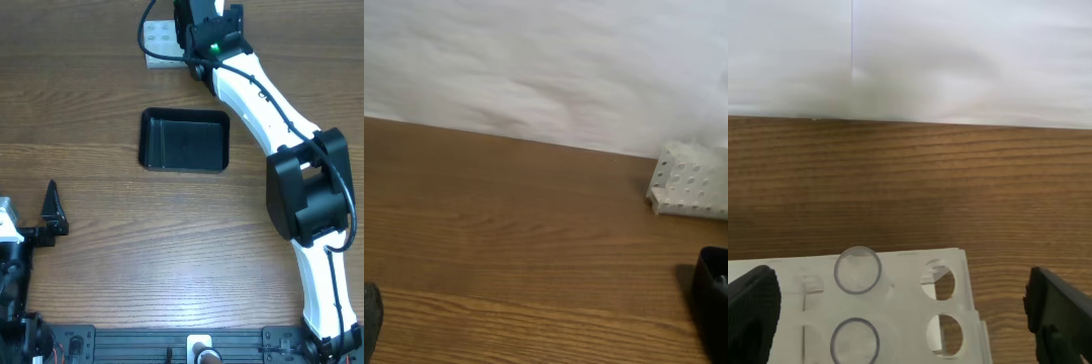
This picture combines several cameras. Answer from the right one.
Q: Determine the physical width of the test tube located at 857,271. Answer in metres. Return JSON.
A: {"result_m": 0.021}
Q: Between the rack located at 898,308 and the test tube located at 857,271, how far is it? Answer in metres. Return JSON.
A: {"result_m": 0.025}
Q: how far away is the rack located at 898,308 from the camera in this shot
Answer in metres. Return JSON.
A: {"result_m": 0.148}
